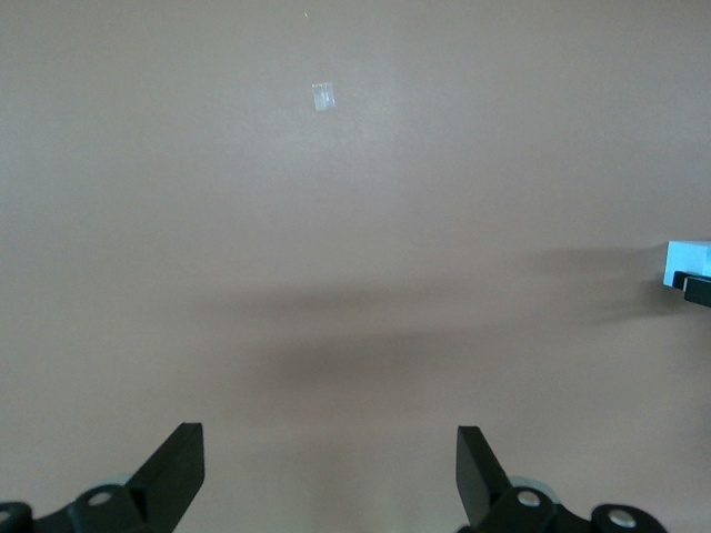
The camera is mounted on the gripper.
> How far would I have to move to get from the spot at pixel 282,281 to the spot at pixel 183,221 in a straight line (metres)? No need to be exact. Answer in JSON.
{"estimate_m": 0.15}
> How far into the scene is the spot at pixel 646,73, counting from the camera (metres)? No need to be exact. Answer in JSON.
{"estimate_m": 0.53}
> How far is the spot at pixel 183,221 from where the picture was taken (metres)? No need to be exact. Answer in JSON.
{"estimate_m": 0.54}
